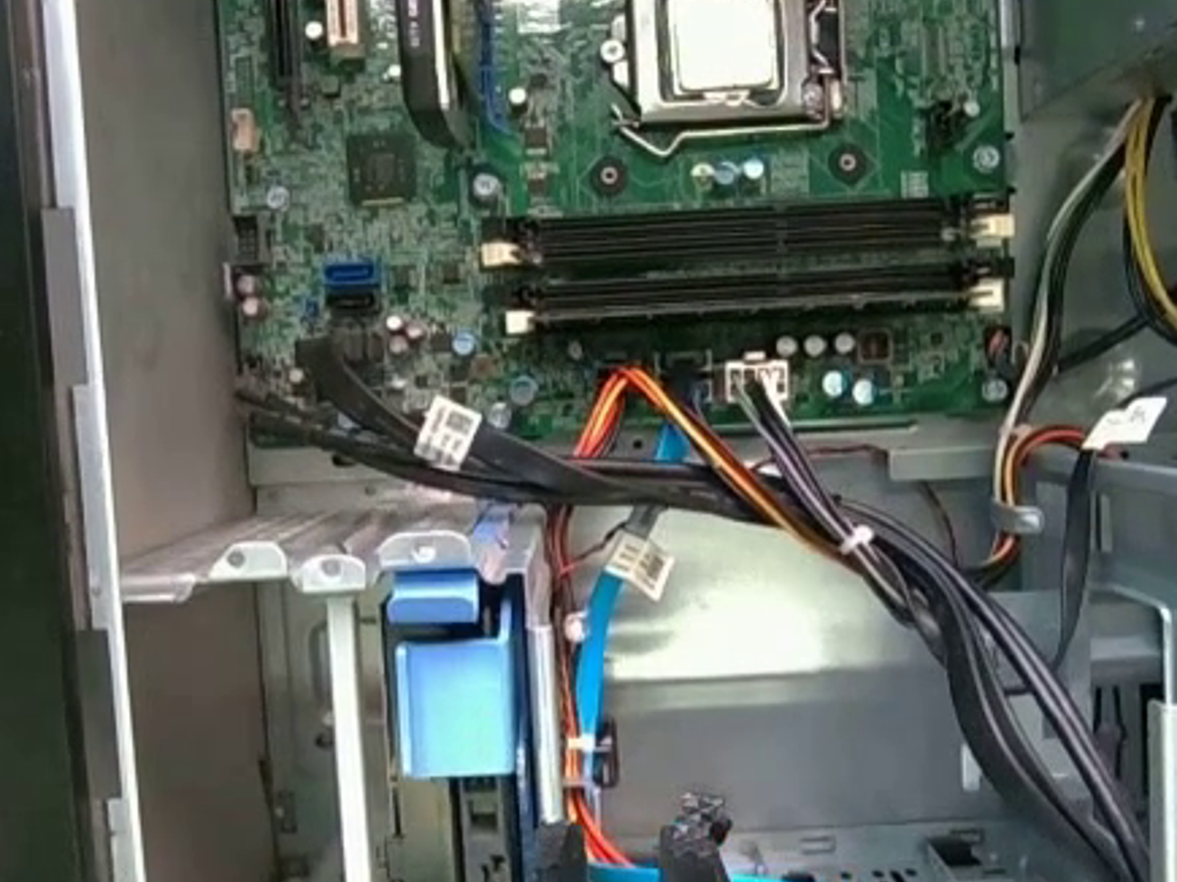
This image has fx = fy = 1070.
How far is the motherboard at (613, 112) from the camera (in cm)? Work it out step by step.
Real size: about 24.3 cm
Edges: (225, 112), (1002, 112)
Apparent size = 1002 - 225 = 777 px
Depth = focal length * real size / apparent size = 1070 * 24.3 / 777 = 33.5 cm
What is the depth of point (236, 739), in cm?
32.6
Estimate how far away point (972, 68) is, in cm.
33.2
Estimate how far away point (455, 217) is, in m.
0.337
